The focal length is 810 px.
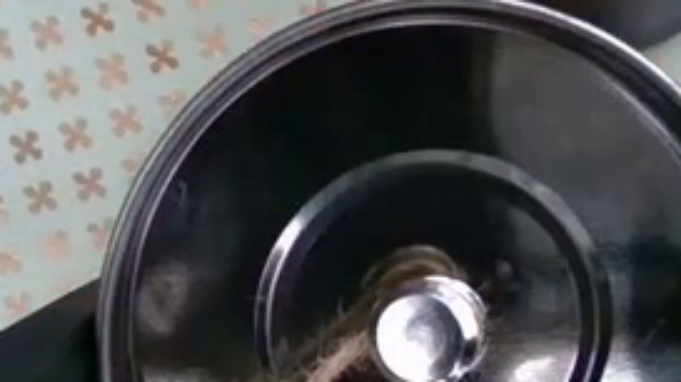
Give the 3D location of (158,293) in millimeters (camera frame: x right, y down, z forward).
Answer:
(-20, 11, 89)

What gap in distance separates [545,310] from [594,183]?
0.02m

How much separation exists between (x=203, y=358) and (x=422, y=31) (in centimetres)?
4.3

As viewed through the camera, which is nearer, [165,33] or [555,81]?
[555,81]

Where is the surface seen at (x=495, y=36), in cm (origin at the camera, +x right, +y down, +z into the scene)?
(1.7, -1.6, 8.5)

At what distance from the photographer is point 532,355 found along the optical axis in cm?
9.4

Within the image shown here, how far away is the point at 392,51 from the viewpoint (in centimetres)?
8.6

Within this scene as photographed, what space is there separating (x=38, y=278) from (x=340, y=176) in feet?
0.37

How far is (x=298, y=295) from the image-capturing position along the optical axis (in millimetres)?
92

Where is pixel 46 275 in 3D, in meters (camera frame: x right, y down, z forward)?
(-0.065, 0.019, 0.180)

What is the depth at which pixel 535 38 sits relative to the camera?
0.278ft

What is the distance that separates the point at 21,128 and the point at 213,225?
0.10 meters

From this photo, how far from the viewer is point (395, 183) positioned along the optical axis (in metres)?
0.09

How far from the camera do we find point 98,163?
177 mm

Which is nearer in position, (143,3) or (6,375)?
(6,375)

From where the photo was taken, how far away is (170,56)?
0.573 ft

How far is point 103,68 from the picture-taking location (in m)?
0.17

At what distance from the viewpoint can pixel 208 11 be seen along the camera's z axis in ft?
0.57

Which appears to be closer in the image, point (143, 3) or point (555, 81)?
point (555, 81)

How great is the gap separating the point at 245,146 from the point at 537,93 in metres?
0.03
